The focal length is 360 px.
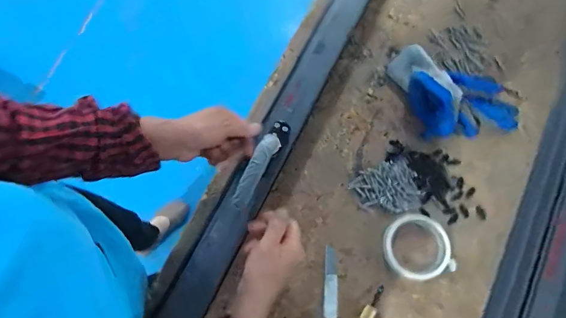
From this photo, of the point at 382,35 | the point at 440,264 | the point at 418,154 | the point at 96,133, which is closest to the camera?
the point at 96,133

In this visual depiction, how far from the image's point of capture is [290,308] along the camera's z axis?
21.22 inches

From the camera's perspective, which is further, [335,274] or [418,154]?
[418,154]

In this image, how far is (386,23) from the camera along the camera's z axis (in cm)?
69.5

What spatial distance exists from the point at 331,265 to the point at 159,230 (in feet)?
2.802

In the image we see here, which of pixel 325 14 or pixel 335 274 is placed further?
pixel 325 14

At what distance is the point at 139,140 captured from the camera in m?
0.399

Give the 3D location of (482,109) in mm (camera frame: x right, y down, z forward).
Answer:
(325, -81, 606)

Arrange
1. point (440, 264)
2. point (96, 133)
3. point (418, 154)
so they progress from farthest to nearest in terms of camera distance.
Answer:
point (418, 154) → point (440, 264) → point (96, 133)

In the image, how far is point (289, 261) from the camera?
443 millimetres

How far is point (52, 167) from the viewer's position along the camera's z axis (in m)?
0.372

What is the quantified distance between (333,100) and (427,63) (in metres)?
0.169

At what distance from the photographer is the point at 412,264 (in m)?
0.550

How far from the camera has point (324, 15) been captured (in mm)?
635

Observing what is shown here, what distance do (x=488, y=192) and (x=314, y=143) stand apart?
0.289 metres

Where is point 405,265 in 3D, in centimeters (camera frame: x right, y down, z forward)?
(18.5, 16.1, 55.1)

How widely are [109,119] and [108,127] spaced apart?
13 mm

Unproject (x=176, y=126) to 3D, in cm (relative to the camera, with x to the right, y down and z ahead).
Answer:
(-13.1, -4.0, 43.2)

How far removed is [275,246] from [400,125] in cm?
32.4

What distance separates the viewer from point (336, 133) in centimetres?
61.2

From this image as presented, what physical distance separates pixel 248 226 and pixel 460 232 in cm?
34.5

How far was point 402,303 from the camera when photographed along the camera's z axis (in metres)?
0.535
